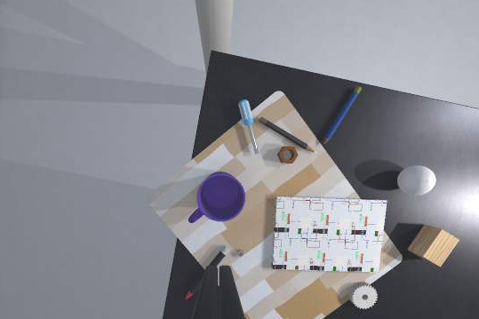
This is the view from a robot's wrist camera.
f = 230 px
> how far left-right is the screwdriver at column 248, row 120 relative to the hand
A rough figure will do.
For the screwdriver at column 248, row 120: 6 centimeters right.
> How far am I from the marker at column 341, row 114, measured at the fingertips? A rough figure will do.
Approximately 43 centimeters.
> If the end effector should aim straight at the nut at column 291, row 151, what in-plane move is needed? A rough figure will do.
14 centimeters right and 7 centimeters up.
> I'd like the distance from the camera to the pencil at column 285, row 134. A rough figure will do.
Somewhere near 45 centimeters.
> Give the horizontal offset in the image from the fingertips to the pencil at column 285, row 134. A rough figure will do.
It comes to 13 centimeters right.
